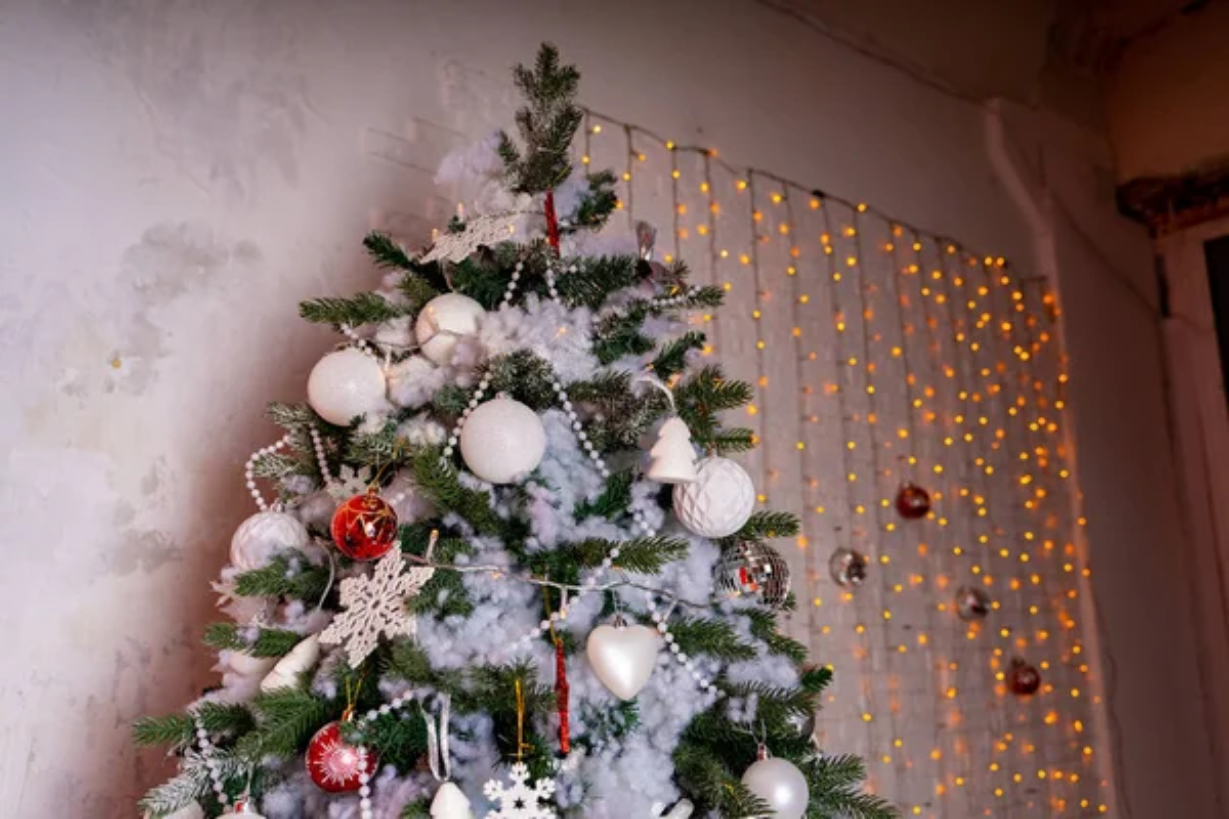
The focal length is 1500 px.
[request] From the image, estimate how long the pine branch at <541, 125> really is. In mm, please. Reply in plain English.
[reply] Based on the photo, the length of the pine branch at <541, 125> is estimated at 161 millimetres.
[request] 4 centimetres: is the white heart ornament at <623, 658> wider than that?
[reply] Yes.
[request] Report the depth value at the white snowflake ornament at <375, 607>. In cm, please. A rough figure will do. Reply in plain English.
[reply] The white snowflake ornament at <375, 607> appears at a camera distance of 141 centimetres.
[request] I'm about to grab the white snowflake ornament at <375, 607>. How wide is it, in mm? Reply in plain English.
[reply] The true width of the white snowflake ornament at <375, 607> is 100 millimetres.
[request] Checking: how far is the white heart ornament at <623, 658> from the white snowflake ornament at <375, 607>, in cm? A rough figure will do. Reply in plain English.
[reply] From the white heart ornament at <623, 658> to the white snowflake ornament at <375, 607> it is 24 centimetres.
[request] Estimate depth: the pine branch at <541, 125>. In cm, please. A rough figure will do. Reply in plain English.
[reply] In camera coordinates, the pine branch at <541, 125> has a depth of 164 centimetres.
